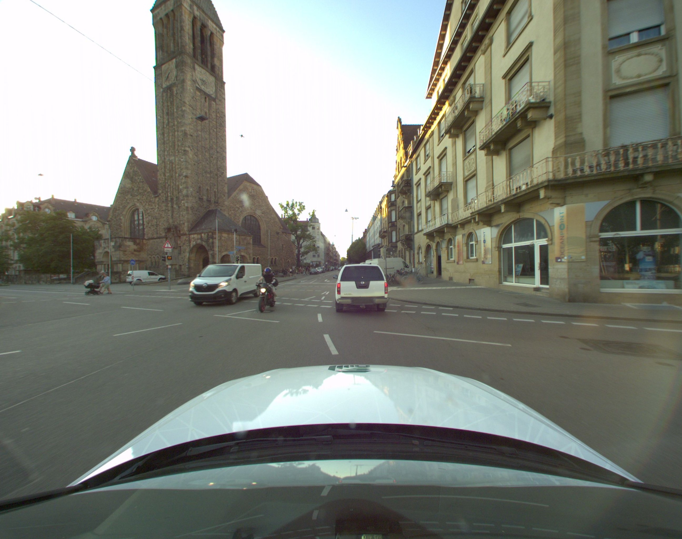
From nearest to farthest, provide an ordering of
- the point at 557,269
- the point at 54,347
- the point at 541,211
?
the point at 54,347 → the point at 557,269 → the point at 541,211

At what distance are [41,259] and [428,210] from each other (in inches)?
2340

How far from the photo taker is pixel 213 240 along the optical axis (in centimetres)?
3431

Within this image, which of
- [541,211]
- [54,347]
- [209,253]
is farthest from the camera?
[209,253]

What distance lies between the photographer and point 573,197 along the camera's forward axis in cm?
991

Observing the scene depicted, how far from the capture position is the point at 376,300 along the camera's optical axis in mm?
8326

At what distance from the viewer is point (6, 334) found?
6.72 metres

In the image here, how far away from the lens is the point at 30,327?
7668mm

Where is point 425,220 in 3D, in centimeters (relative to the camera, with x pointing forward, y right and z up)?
(2841, 883, 525)

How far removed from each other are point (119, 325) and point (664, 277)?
18717mm

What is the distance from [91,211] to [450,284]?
331 ft

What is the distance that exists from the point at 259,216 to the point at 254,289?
4116 centimetres

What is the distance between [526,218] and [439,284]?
772 cm

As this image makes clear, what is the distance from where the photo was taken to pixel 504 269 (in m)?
14.6

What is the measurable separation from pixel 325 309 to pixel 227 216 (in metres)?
41.4

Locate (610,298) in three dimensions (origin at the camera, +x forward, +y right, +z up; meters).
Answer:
(9.49, 9.83, -1.10)

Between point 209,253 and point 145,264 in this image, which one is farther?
point 145,264

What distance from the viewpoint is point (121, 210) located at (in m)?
43.5

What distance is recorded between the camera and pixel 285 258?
2388 inches

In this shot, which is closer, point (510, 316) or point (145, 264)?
point (510, 316)

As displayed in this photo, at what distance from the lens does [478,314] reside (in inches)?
341

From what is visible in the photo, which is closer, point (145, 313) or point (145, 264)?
point (145, 313)

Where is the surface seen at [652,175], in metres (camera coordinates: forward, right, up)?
(8.98, 10.81, 3.20)
